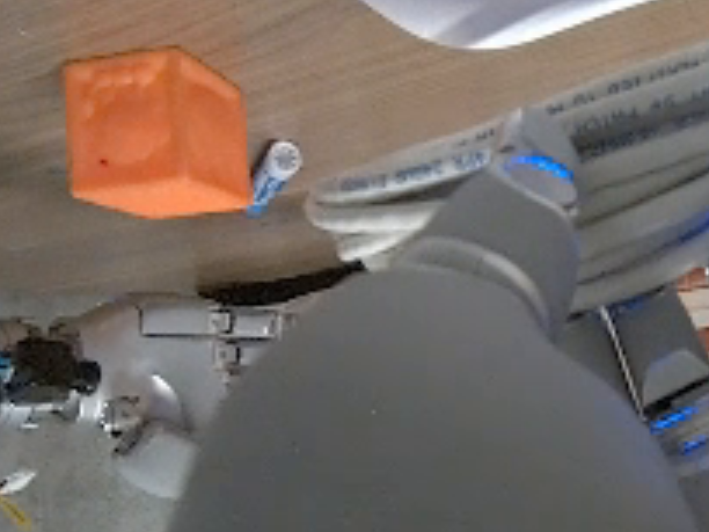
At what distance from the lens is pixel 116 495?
3.731 feet

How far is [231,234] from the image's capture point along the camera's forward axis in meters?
0.786

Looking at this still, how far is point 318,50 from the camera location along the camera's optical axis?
379 mm

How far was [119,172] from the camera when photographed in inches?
15.13

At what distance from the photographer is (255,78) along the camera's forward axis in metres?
0.413

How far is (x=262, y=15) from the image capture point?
1.149ft

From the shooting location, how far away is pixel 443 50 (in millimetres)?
376

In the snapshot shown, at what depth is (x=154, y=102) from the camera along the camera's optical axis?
1.253 ft

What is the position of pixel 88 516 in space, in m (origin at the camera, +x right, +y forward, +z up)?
(-0.330, 1.104, -0.307)
